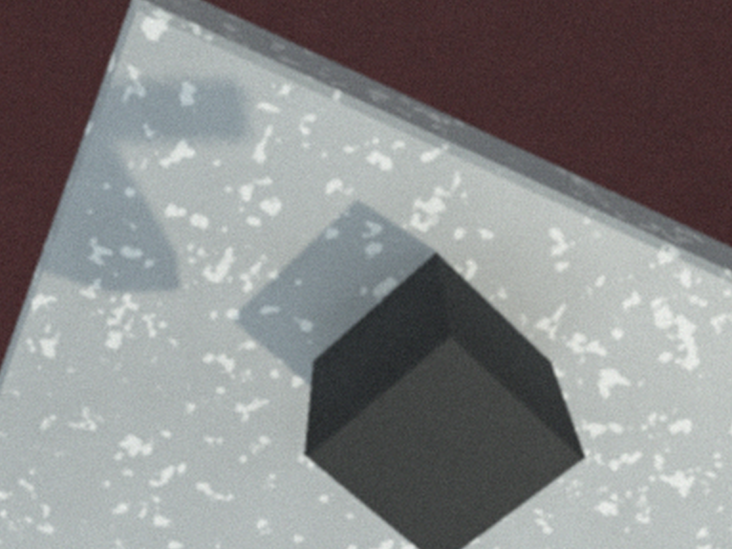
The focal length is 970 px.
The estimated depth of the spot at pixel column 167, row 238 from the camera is 0.225 meters.
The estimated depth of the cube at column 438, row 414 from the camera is 0.196 meters.
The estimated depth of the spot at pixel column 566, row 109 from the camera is 1.126 meters.
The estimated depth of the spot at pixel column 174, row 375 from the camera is 0.240 meters.
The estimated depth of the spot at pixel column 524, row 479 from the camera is 0.203 meters.
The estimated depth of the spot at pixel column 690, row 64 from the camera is 1.106 meters.
